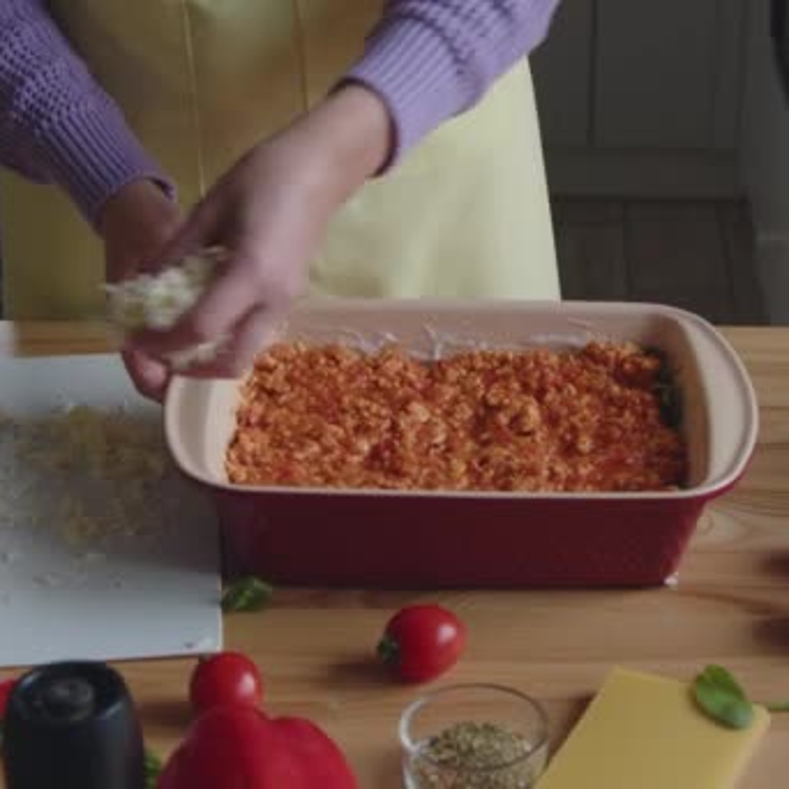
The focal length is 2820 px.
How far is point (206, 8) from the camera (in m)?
1.65
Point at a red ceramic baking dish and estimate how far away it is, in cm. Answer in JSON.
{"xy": [474, 517], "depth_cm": 143.2}
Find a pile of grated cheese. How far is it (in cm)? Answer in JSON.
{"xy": [35, 476], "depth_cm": 155.3}
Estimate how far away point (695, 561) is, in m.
1.50
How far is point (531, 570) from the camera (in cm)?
146.3
